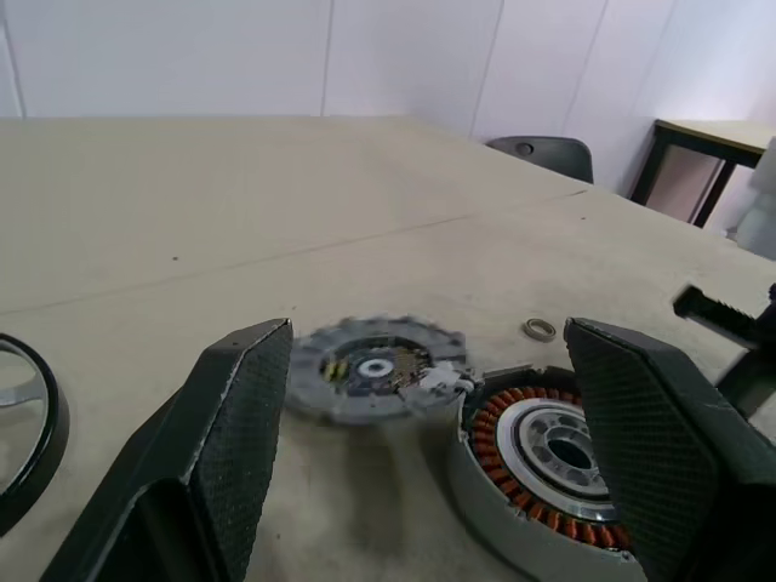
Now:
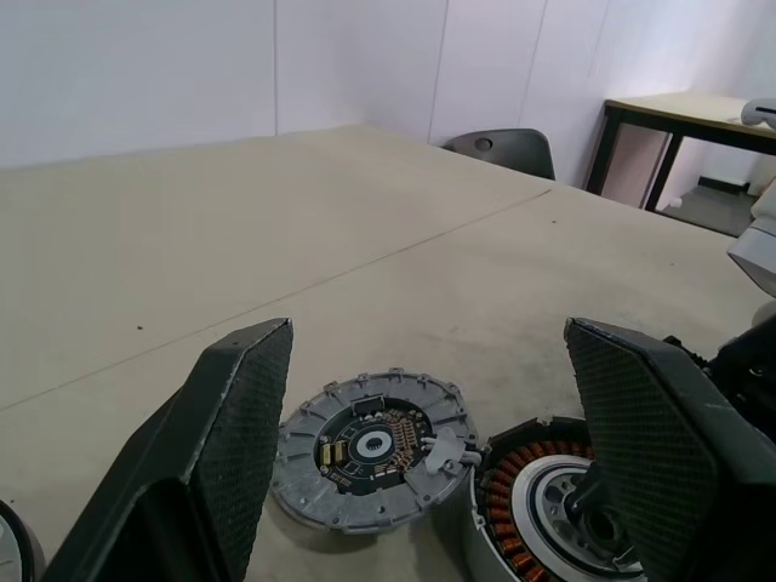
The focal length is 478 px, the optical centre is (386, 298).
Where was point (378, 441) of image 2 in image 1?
[380, 366]
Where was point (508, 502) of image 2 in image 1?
[494, 428]
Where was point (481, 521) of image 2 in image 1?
[465, 436]
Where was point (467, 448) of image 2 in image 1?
[461, 377]
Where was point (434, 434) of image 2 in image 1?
[433, 366]
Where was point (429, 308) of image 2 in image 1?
[447, 275]
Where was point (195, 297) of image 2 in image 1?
[229, 240]
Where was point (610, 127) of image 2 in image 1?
[658, 147]
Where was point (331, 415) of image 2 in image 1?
[341, 341]
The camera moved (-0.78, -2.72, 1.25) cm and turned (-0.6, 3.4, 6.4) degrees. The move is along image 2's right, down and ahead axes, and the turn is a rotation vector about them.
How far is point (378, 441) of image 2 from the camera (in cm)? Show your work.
In image 1: (380, 366)
Lens distortion: small
Corrected for the turn = (380, 366) rotated by (0.6, -3.4, -6.4) degrees = (359, 363)
Parallax in y = 363 - 441 = -78 px
Pixels from centre = 363 - 298 = 65 px
Depth = (focal length · move down - pixels from centre · move ahead) / parallax = (478 · (-2.72) - 65 · 1.25) / (-78) = (-1300.16 - 81.25) / (-78) = -1381.41 / (-78) = 17.7 cm
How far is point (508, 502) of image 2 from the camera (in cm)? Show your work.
In image 1: (494, 428)
Lens distortion: small
Corrected for the turn = (494, 428) rotated by (0.6, -3.4, -6.4) degrees = (478, 410)
Parallax in y = 410 - 502 = -92 px
Pixels from centre = 410 - 298 = 112 px
Depth = (focal length · move down - pixels from centre · move ahead) / parallax = (478 · (-2.72) - 112 · 1.25) / (-92) = (-1300.16 - 140) / (-92) = -1440.16 / (-92) = 15.7 cm
